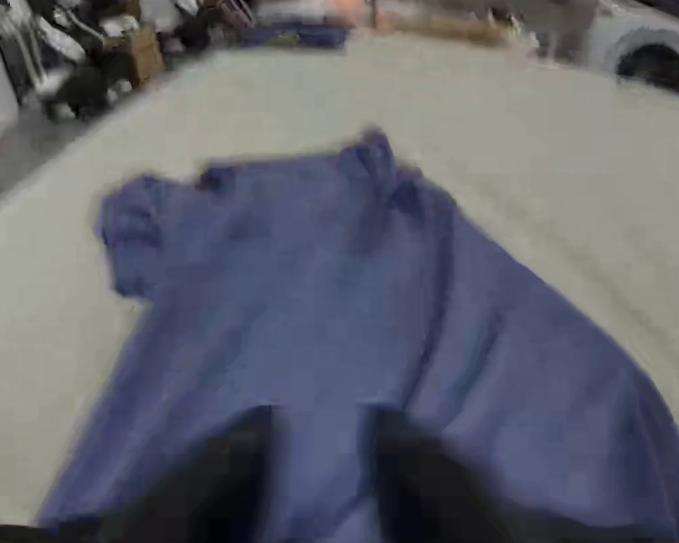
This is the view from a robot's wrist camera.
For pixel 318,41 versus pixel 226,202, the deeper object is pixel 318,41.
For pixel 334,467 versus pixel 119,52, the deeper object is pixel 119,52.
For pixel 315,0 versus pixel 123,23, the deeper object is pixel 315,0.
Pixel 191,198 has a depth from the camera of 30.7 cm.
